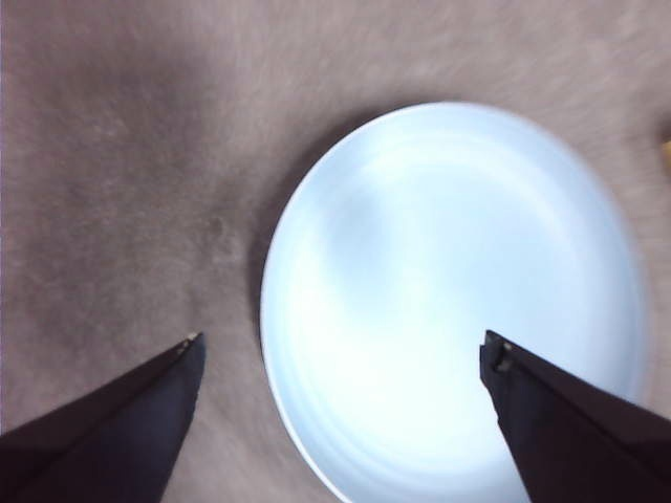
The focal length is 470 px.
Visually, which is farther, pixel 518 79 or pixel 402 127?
pixel 518 79

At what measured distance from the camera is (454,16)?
10.98 inches

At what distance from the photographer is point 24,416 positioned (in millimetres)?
189

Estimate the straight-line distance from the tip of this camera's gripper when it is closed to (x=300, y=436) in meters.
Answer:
0.081

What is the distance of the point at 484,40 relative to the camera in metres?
0.282

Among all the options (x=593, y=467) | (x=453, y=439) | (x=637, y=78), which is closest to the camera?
(x=593, y=467)

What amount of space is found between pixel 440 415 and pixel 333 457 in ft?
0.199

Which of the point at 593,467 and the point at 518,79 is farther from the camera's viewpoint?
the point at 518,79

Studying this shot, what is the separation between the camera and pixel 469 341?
24.5 centimetres

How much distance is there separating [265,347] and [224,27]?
0.158m

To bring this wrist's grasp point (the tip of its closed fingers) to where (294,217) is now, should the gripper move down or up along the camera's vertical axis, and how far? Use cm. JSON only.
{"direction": "up", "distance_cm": 4.2}

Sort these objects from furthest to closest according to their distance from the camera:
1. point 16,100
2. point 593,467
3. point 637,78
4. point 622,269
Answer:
1. point 637,78
2. point 622,269
3. point 16,100
4. point 593,467

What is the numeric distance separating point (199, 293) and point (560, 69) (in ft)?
0.826

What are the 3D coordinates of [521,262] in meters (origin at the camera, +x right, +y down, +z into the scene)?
(0.097, 0.006, 0.260)

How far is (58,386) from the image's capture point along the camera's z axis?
7.62 inches

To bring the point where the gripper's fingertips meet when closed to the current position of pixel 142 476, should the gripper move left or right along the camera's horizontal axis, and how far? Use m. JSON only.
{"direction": "left", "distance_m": 0.042}

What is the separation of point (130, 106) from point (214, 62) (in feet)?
0.149

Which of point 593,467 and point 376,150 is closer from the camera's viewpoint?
point 593,467

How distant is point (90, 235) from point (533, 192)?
0.728 feet

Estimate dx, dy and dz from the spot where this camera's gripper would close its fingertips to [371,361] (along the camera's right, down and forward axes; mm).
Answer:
(14, 26, 96)

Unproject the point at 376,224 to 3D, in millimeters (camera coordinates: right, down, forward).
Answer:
(17, -14, 239)

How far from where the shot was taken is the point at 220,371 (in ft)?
0.698

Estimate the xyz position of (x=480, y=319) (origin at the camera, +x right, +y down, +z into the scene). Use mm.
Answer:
(72, 35, 249)

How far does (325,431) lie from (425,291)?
8.3 cm

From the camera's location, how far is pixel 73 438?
80 mm

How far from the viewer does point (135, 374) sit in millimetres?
105

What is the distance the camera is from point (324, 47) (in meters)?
0.251
